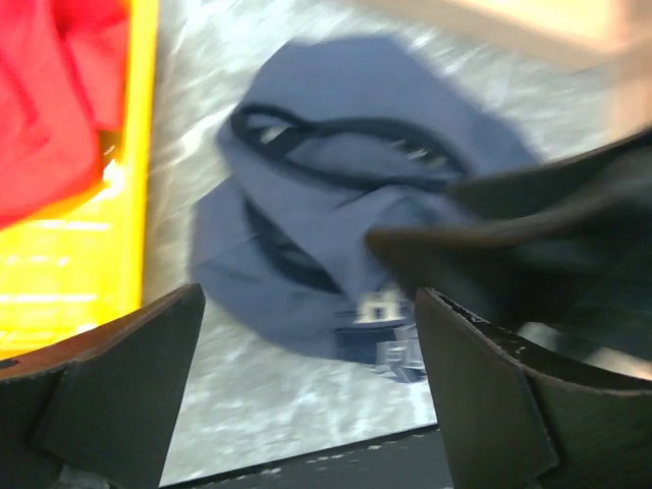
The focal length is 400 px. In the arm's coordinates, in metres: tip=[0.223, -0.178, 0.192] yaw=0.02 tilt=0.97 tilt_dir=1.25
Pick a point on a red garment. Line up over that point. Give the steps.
Red garment: pixel (62, 46)
Where the gripper would land: (227, 274)
Gap right in the picture ~ -0.096 m
Gap up in the picture ~ 0.129 m
Picture right, in the arm's axes = (cos(yaw), sin(yaw)) = (cos(0.02), sin(0.02)) = (1.000, 0.020)
Picture up, in the arm's axes = (-sin(yaw), cos(yaw)) = (-0.020, 1.000)
Move = gap right * picture right + gap up * picture up = -0.096 * (1.000, 0.020) + 0.129 * (-0.020, 1.000) = (-0.099, 0.127) m
Target = tip + move = (0.223, -0.178) + (-0.099, 0.127) = (0.124, -0.051) m
Distance to move = sqrt((-0.099)**2 + 0.127**2) = 0.161 m
Lined up before the move (within 0.02 m)? 0.161 >= 0.02, so no
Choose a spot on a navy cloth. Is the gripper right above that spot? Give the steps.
Navy cloth: pixel (344, 140)
Where the gripper would land: (227, 274)
Gap right in the picture ~ 0.092 m
Gap up in the picture ~ 0.105 m
Picture right, in the arm's axes = (cos(yaw), sin(yaw)) = (cos(0.02), sin(0.02)) = (1.000, 0.020)
Picture up, in the arm's axes = (-sin(yaw), cos(yaw)) = (-0.020, 1.000)
Move = gap right * picture right + gap up * picture up = 0.092 * (1.000, 0.020) + 0.105 * (-0.020, 1.000) = (0.090, 0.107) m
Target = tip + move = (0.223, -0.178) + (0.090, 0.107) = (0.313, -0.071) m
Distance to move = sqrt(0.090**2 + 0.107**2) = 0.140 m
Lined up (within 0.02 m)? 0.140 >= 0.02, so no
